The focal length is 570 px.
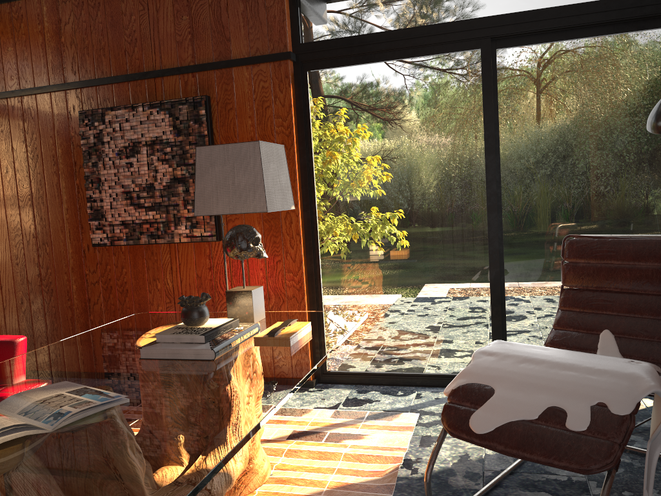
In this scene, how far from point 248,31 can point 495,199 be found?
171 cm

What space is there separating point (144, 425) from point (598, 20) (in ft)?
9.29

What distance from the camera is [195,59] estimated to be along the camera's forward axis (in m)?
3.44

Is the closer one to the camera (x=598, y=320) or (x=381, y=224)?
(x=598, y=320)

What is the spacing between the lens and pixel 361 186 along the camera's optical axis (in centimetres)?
333

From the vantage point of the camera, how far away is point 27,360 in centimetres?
201

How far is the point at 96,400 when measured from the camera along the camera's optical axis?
147 cm

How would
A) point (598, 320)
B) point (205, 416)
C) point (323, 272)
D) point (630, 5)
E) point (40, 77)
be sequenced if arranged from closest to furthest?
point (205, 416) → point (598, 320) → point (630, 5) → point (323, 272) → point (40, 77)

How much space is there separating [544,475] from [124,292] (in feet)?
8.93

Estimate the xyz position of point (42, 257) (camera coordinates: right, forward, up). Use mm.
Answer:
(-1960, 3902, -64)

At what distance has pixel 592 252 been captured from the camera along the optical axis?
101 inches

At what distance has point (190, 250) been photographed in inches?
141

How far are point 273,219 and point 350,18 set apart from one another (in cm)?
123

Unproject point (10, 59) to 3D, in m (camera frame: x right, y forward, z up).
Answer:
(-2.13, 3.81, 1.25)

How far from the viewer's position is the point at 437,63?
314 cm

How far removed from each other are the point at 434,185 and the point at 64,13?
2.59m

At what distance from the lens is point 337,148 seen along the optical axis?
11.0 ft

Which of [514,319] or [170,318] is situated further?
[514,319]

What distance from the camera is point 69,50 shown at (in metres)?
3.67

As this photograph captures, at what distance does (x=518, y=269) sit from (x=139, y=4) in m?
2.75

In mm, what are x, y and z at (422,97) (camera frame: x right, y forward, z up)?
(511, 3177, 833)

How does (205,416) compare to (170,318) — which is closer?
(205,416)

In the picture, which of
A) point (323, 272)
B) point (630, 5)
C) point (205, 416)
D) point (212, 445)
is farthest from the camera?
point (323, 272)
